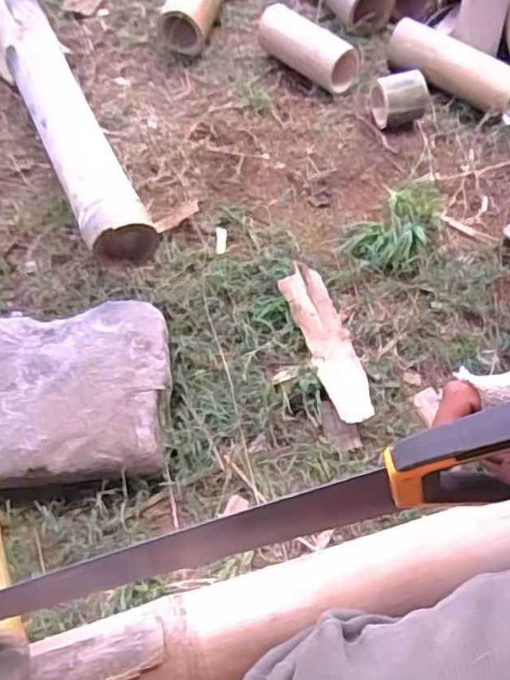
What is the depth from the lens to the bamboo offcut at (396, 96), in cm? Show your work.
Opposite edges: (369, 100), (431, 100)
True size across the line of sight ≈ 8.3 cm
Size in pixels = 431 - 369 = 62 px
Focal length ≈ 640 px
Depth = focal length * true size / size in pixels = 640 * 8.3 / 62 = 85.7 cm
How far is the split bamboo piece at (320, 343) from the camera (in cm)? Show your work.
Opposite edges: (295, 262), (364, 421)
True size across the line of sight ≈ 20.6 cm
Size in pixels = sqrt((364 - 295)^2 + (421 - 262)^2) = 173 px
Depth = focal length * true size / size in pixels = 640 * 20.6 / 173 = 76.2 cm
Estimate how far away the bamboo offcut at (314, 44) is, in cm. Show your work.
Opposite edges: (259, 18), (356, 80)
True size across the line of sight ≈ 16.0 cm
Size in pixels = sqrt((356 - 259)^2 + (80 - 18)^2) = 115 px
Depth = focal length * true size / size in pixels = 640 * 16.0 / 115 = 89.0 cm
